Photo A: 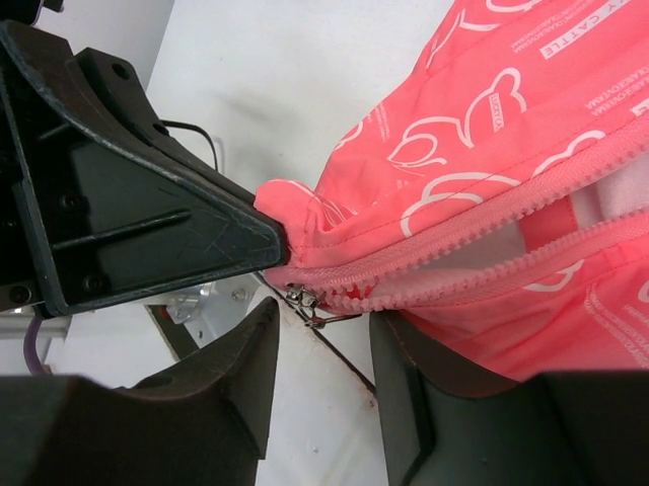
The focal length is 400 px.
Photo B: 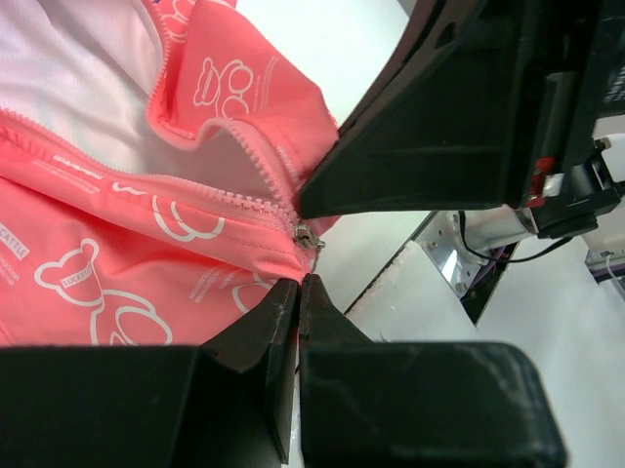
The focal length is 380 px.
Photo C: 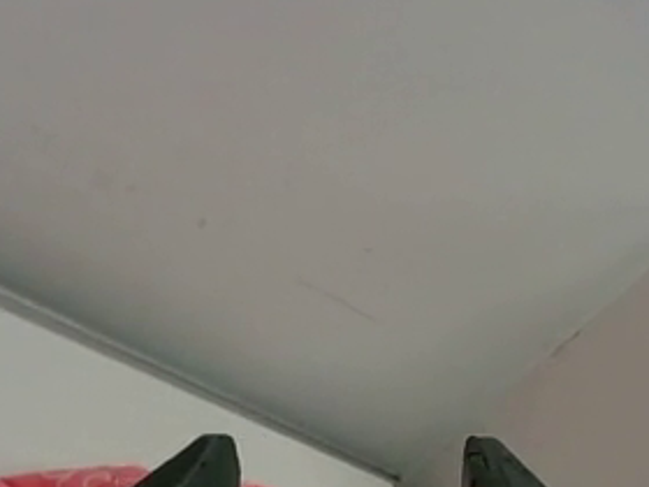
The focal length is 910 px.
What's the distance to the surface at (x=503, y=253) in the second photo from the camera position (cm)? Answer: 50.2
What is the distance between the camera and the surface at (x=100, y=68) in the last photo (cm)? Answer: 77.6
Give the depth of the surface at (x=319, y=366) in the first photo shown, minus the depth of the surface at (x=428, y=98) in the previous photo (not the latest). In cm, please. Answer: 12.2
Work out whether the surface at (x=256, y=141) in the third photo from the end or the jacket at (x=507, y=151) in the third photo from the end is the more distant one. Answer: surface at (x=256, y=141) in the third photo from the end
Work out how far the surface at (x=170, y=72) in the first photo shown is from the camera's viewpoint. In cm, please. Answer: 49.1
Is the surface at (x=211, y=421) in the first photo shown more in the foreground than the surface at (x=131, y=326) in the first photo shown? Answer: yes
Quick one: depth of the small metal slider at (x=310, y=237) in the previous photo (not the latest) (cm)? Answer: 15.2
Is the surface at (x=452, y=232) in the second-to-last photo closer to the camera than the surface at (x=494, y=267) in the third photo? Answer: yes
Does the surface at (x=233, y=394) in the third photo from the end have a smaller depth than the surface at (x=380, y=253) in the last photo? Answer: yes
